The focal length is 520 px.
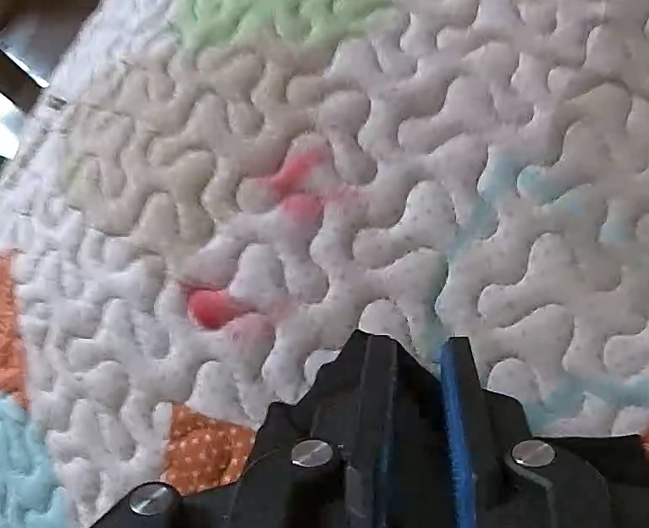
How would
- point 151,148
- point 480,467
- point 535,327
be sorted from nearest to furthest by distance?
point 480,467, point 535,327, point 151,148

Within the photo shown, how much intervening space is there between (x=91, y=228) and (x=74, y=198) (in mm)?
21

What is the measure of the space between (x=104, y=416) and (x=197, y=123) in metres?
0.123

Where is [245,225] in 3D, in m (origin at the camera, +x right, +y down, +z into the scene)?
(-0.029, -0.014, 0.188)

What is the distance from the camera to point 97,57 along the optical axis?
0.239m

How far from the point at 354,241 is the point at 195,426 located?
8.9 centimetres

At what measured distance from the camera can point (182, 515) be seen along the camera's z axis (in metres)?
0.073

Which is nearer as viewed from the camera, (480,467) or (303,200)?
(480,467)

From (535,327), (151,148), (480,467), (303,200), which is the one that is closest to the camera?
(480,467)

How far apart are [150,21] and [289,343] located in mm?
172

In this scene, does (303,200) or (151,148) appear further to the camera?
(151,148)

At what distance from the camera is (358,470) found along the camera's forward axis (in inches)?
3.04

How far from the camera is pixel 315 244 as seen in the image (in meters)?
0.182

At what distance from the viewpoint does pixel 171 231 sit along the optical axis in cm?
19.4

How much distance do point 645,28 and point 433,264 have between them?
0.127 metres

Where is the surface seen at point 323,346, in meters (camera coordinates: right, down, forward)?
(-0.001, 0.028, 0.175)

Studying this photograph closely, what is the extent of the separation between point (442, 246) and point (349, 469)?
0.110m

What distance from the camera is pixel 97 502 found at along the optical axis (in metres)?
0.183

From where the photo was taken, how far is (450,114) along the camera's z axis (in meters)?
0.181

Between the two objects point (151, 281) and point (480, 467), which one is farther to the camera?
point (151, 281)

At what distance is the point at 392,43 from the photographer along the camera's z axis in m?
0.190

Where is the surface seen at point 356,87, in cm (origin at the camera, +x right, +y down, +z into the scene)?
(1.1, -6.7, 19.0)

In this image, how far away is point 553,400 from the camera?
0.514 feet
